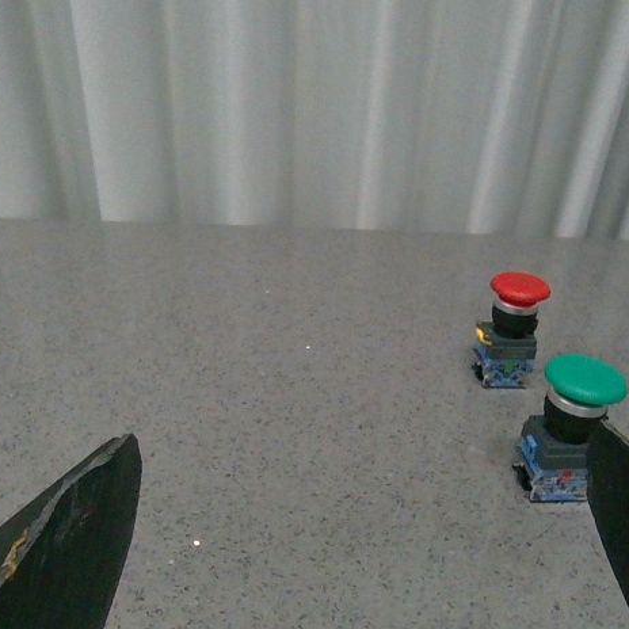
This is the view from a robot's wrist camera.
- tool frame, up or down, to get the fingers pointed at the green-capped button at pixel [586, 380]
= down
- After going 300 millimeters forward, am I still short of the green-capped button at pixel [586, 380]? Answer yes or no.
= No
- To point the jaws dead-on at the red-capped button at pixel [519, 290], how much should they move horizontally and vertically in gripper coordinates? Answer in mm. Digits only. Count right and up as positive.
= (+132, -82)
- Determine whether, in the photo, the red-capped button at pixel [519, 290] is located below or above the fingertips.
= Above
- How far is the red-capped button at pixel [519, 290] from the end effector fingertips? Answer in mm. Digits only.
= 286
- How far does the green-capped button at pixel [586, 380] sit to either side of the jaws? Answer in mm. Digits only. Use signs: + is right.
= +128
